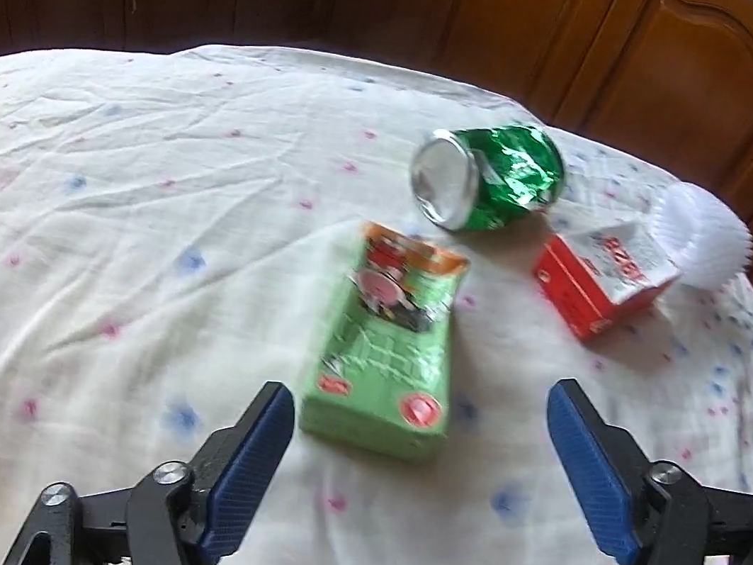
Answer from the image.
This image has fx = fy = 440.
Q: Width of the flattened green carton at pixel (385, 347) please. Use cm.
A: 4.2
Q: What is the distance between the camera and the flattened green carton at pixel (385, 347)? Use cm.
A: 14.5
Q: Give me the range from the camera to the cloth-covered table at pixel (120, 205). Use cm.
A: 17.8
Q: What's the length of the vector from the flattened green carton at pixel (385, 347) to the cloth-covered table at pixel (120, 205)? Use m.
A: 0.151
